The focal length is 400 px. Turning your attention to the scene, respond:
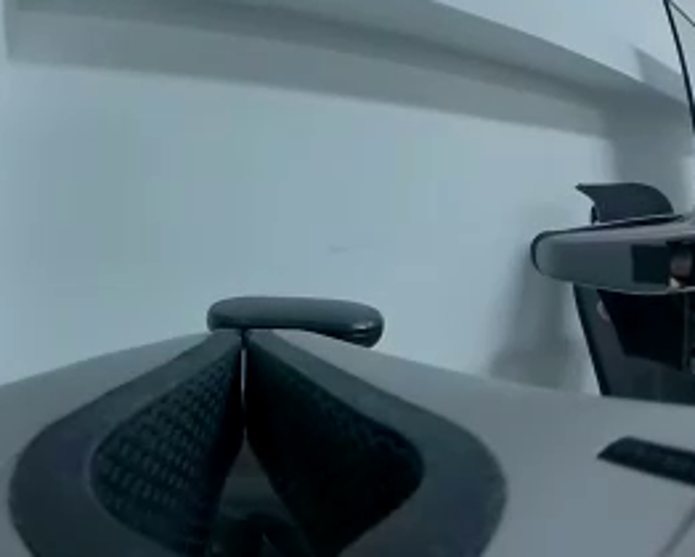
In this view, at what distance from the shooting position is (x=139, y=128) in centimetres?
51.6

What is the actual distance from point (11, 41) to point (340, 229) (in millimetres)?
639

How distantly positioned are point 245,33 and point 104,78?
0.26 metres

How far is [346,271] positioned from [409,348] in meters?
0.22

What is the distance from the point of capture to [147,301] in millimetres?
568

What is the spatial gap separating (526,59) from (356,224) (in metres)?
0.63

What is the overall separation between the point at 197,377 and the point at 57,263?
54.4cm

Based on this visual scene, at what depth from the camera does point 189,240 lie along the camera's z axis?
0.59m

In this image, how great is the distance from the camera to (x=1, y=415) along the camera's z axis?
6.2 centimetres

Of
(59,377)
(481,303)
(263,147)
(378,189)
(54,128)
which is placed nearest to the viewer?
(59,377)

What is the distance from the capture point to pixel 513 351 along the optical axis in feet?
3.41

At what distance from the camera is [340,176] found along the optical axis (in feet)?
2.35

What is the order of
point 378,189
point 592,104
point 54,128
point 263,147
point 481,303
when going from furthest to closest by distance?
point 592,104
point 481,303
point 378,189
point 263,147
point 54,128

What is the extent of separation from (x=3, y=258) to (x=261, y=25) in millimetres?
577

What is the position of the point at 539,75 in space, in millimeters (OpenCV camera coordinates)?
(564, -514, 1019)

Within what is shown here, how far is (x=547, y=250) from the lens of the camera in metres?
0.22

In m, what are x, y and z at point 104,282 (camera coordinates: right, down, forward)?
(-0.347, 0.025, 0.530)

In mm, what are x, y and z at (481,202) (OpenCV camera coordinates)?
(306, -158, 924)

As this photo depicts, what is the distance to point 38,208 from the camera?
18.08 inches

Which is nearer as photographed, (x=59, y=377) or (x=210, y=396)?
(x=59, y=377)

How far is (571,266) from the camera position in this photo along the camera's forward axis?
21.1cm

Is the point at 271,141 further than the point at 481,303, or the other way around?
the point at 481,303

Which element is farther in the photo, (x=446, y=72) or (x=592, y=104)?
(x=592, y=104)
